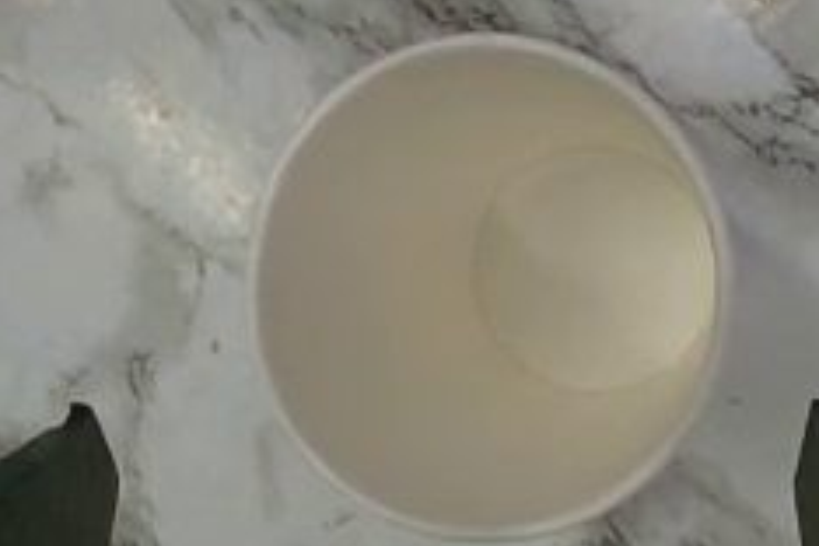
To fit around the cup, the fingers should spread 88 mm.
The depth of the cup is 351 mm.
